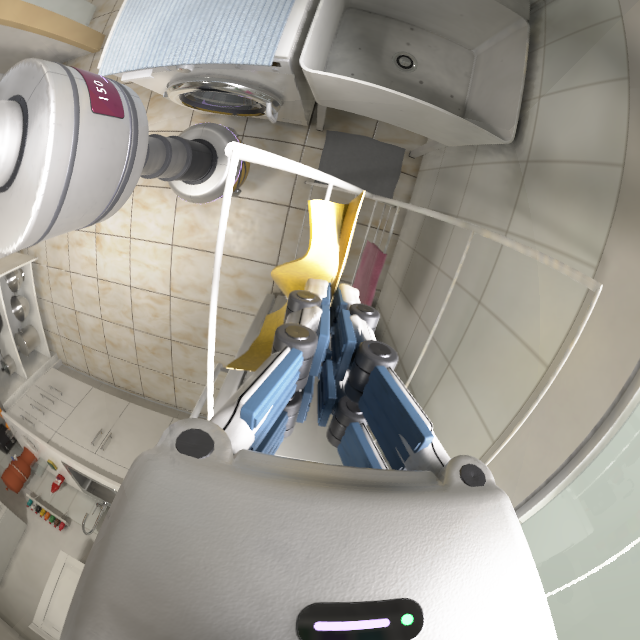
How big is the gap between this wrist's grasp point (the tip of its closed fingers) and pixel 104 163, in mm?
478

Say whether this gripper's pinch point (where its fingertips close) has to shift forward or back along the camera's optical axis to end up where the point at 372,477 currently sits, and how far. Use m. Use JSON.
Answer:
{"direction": "back", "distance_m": 0.096}

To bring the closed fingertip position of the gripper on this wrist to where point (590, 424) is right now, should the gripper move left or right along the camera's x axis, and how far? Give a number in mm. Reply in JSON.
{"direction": "right", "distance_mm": 408}

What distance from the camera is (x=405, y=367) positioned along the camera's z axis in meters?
1.03

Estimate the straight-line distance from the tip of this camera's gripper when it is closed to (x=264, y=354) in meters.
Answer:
0.07

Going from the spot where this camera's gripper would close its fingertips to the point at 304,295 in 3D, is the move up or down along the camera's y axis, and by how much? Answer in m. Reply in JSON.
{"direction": "up", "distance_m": 0.018}

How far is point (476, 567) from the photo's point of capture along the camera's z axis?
3.0 centimetres

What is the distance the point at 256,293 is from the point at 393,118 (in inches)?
47.26

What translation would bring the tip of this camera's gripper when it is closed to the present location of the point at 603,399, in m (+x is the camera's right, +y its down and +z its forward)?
(0.418, 0.110, 0.101)

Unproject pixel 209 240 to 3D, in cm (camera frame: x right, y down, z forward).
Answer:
(-63.1, -45.4, 147.2)

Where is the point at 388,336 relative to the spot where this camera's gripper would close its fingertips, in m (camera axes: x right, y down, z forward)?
(0.325, 0.071, 1.160)

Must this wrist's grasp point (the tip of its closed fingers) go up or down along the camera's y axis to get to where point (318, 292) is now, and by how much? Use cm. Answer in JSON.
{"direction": "up", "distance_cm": 2.0}

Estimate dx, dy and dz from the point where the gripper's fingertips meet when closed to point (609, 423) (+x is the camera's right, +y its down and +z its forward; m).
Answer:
(0.432, 0.148, 0.087)

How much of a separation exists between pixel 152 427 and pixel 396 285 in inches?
77.91

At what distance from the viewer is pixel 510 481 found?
385mm

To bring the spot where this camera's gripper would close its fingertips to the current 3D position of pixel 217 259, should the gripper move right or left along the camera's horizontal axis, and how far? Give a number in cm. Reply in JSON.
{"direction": "left", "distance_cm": 8.8}

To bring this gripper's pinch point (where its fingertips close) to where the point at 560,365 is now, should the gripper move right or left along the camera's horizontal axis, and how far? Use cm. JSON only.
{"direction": "right", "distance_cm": 31.5}

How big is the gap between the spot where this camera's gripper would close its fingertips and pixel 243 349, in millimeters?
944

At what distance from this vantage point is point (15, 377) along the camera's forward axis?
1.42 metres

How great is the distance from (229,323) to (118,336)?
99.6 centimetres
